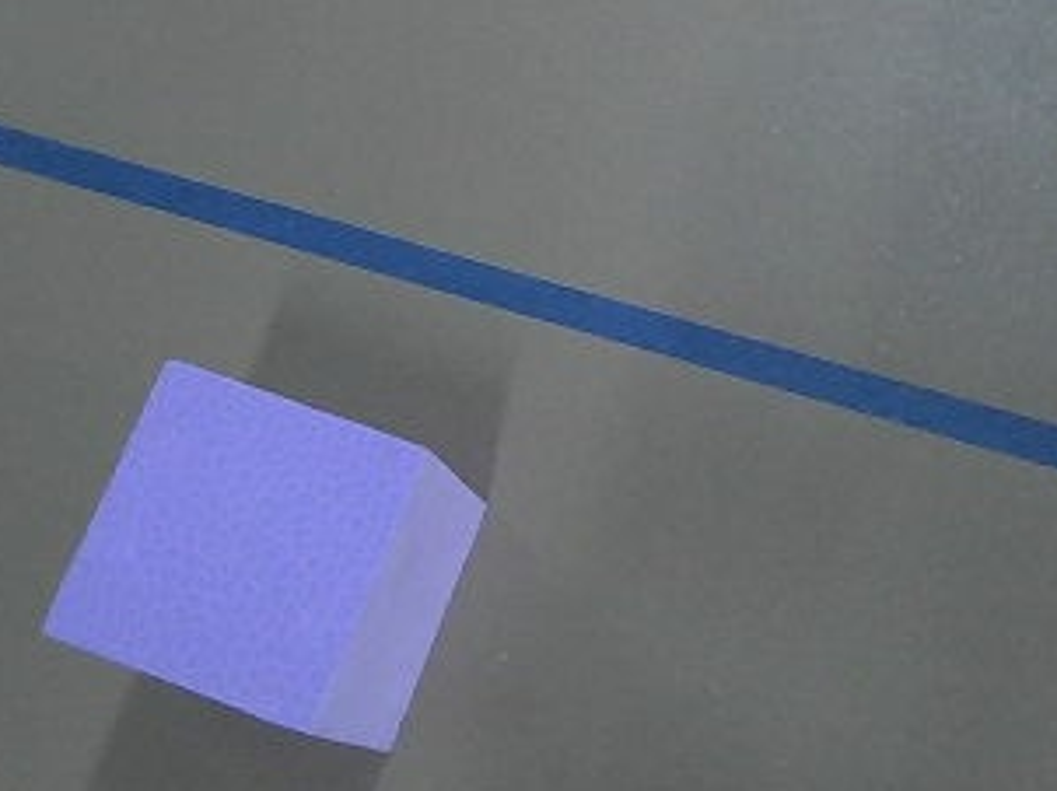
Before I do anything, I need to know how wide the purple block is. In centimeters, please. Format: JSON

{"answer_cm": 8.0}

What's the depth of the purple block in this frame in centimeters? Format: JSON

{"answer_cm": 32.6}

